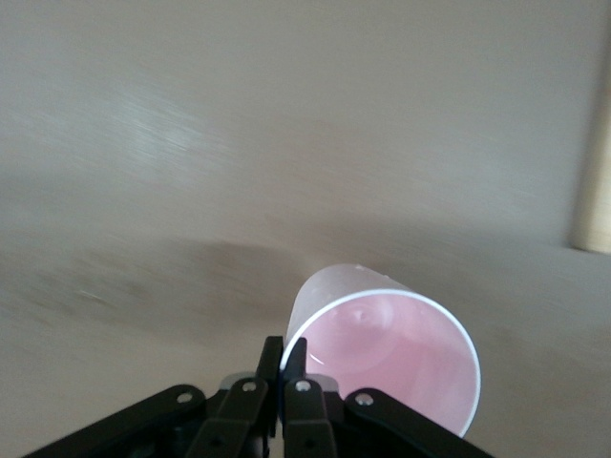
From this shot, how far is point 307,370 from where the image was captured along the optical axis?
21.3 cm

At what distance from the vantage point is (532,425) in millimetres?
320

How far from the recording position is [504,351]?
1.012 ft

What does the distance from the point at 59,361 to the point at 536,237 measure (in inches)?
15.12

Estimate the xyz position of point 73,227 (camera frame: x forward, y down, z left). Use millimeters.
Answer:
(265, -4, 169)

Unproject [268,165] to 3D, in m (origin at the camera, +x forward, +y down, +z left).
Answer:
(0.272, -0.050, 0.029)

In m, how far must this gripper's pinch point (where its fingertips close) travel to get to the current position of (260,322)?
0.125

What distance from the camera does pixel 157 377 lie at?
0.285m

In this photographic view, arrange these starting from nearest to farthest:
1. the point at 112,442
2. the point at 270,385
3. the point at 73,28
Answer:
the point at 112,442, the point at 270,385, the point at 73,28

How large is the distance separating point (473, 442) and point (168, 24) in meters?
0.408

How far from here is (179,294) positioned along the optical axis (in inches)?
10.95

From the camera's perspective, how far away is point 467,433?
1.035 feet

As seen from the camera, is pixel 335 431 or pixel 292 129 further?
pixel 292 129

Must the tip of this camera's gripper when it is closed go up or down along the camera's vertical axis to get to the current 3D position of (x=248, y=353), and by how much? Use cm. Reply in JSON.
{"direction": "down", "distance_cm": 3.2}

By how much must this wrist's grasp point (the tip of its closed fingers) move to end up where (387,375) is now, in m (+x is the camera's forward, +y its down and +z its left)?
(0.033, 0.014, -0.052)

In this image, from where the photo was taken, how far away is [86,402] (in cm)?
28.3

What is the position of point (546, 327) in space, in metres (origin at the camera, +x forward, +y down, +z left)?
(0.309, 0.080, -0.200)

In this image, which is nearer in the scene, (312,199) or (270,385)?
(270,385)

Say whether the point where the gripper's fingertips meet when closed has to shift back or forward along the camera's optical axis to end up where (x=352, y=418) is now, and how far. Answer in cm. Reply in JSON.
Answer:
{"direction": "back", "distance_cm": 5.8}

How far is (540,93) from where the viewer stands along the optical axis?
28.2 centimetres

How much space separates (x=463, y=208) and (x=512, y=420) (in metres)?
0.192

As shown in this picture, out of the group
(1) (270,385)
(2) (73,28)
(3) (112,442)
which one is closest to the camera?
(3) (112,442)

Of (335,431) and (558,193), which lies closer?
(335,431)

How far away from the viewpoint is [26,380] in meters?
0.277

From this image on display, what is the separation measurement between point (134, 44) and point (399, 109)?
0.633ft

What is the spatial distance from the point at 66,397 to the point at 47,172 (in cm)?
17.0

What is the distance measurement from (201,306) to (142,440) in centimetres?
19.0
